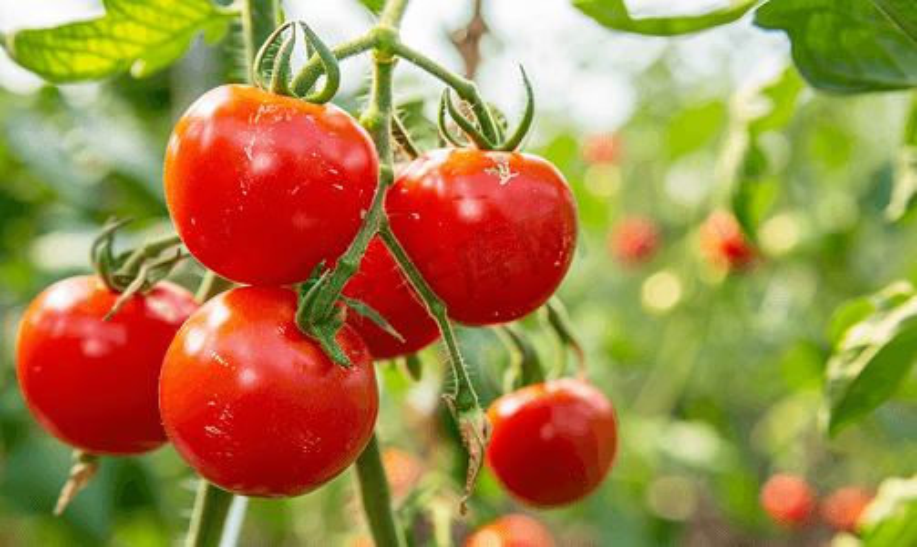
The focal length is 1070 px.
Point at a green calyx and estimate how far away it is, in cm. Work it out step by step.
Location: (132, 263)
Opposite edges: (93, 267), (188, 254)
Apparent span = sqrt((188 - 93)**2 + (267 - 254)**2) = 96 px
Real span ~ 3.1 cm
Distance from the camera = focal length * real span / apparent span = 1070 * 3.1 / 96 = 34.6 cm
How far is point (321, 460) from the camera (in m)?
0.28
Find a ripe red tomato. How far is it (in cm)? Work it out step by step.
Location: (265, 396)
Opposite edges: (175, 340), (358, 454)
Apparent span = sqrt((358 - 175)**2 + (454 - 340)**2) = 216 px
Real span ~ 5.6 cm
Distance from the camera = focal length * real span / apparent span = 1070 * 5.6 / 216 = 27.7 cm
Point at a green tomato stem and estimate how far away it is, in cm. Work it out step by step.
Location: (460, 372)
Opposite edges: (387, 219), (467, 511)
Apparent span = sqrt((467 - 387)**2 + (511 - 219)**2) = 303 px
Real span ~ 8.1 cm
Distance from the camera = focal length * real span / apparent span = 1070 * 8.1 / 303 = 28.6 cm
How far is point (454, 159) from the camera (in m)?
0.31
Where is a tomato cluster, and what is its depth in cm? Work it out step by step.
Location: (254, 332)
Opposite edges: (19, 365), (576, 228)
Apparent span = sqrt((576 - 19)**2 + (365 - 228)**2) = 574 px
Real span ~ 15.2 cm
Distance from the camera = focal length * real span / apparent span = 1070 * 15.2 / 574 = 28.3 cm
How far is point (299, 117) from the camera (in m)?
0.28
